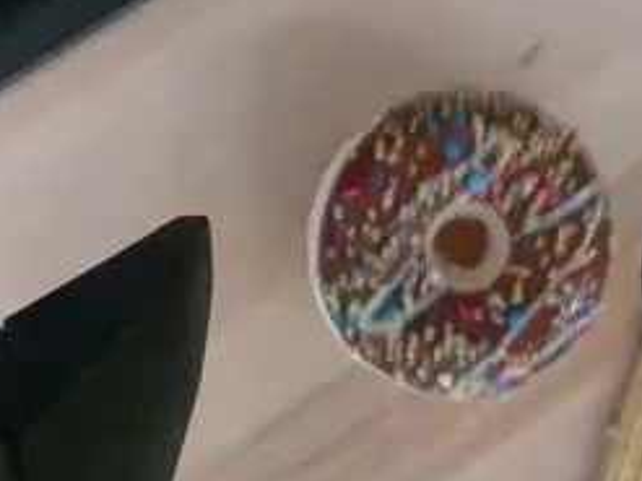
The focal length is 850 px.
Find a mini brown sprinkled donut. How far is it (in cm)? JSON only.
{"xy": [461, 235], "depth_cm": 12.9}
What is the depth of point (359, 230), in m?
0.127
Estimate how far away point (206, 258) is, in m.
0.103
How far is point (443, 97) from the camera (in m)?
0.131
